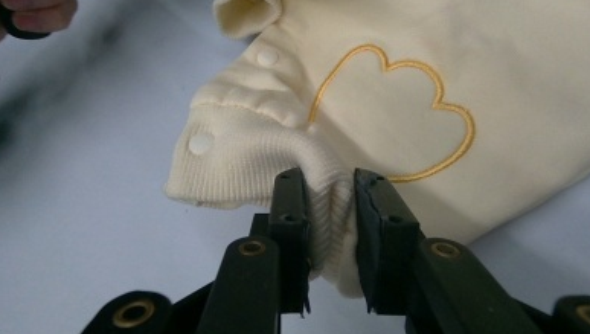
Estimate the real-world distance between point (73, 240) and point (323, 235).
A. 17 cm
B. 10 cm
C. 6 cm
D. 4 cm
A. 17 cm
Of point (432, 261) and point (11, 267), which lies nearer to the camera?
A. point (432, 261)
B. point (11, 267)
A. point (432, 261)
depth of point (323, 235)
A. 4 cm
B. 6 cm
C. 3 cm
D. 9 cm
D. 9 cm
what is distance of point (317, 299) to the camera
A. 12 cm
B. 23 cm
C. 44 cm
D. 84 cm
A. 12 cm
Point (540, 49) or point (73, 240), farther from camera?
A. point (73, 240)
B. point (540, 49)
A. point (73, 240)
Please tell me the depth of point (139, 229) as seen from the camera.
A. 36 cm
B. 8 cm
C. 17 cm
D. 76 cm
C. 17 cm
